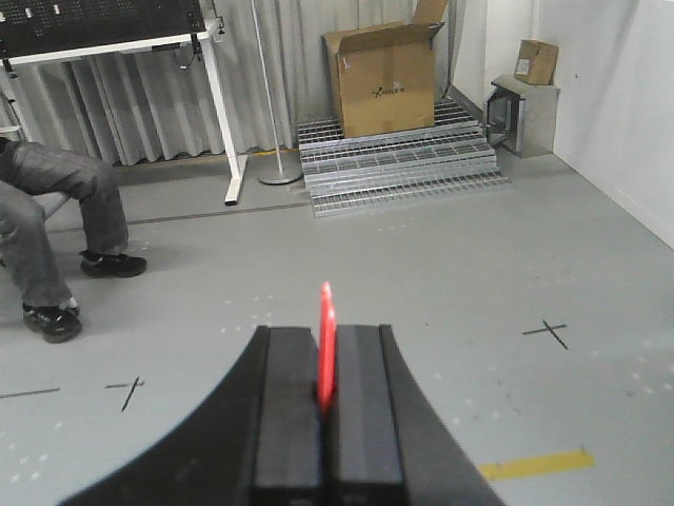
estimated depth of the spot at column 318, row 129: 295 cm
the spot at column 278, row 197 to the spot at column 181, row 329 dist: 104 cm
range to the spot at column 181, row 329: 181 cm
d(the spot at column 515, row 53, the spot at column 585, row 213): 125 cm
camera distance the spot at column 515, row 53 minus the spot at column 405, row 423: 292 cm
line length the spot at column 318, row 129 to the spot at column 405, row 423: 293 cm
